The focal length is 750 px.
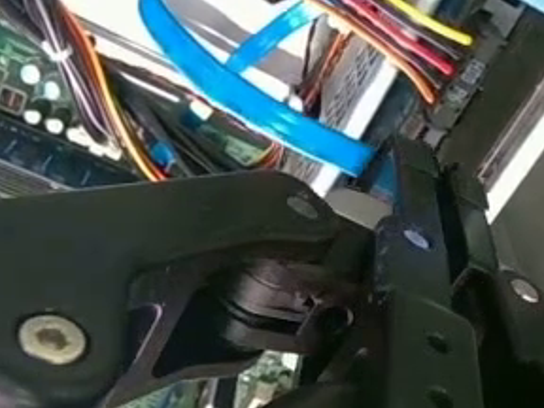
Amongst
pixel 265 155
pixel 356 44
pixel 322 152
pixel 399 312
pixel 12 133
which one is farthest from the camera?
pixel 12 133

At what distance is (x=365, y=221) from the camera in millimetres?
125

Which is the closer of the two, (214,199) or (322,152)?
(214,199)

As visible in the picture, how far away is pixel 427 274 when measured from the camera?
0.107 m

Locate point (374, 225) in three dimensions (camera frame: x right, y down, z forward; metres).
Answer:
(0.017, 0.004, 0.123)

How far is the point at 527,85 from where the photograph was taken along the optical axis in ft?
0.554

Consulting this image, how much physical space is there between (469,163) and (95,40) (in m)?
0.200

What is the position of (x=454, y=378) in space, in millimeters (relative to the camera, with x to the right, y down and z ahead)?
(21, 20, 82)

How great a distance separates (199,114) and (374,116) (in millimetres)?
109

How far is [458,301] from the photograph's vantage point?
12.8 cm

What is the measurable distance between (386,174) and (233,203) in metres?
0.045

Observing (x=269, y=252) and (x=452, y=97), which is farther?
(x=452, y=97)

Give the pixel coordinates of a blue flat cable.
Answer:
[201, 72]

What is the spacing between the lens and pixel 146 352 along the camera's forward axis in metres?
0.097

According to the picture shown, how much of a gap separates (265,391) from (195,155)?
16.7 centimetres

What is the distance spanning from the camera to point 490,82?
0.168 meters

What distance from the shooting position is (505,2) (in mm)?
159

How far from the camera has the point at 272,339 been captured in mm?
111
